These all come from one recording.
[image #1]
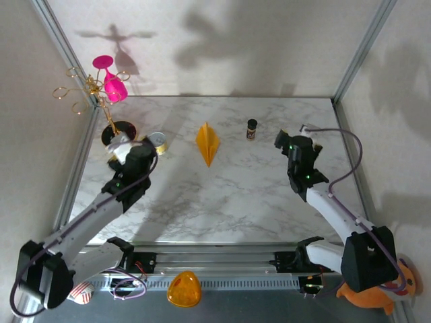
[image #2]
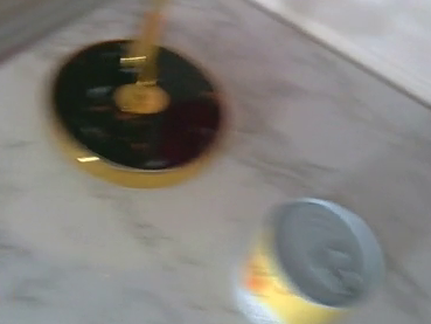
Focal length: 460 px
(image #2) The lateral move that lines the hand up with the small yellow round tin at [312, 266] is 2 inches right.
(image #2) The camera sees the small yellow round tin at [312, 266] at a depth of 11 inches.
